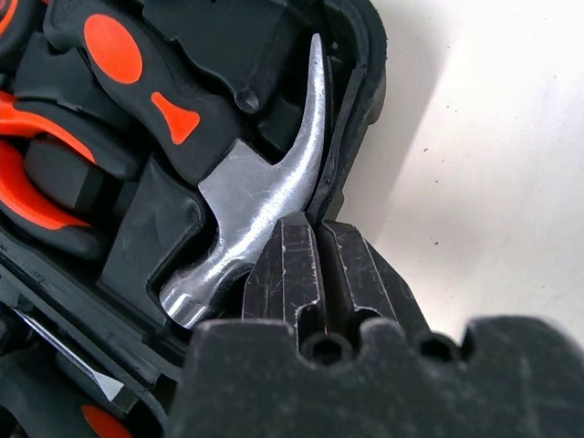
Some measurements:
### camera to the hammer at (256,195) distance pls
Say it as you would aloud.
eleven centimetres

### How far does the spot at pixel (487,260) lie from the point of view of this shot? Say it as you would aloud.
thirteen centimetres

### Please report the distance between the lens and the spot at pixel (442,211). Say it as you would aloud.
thirteen centimetres

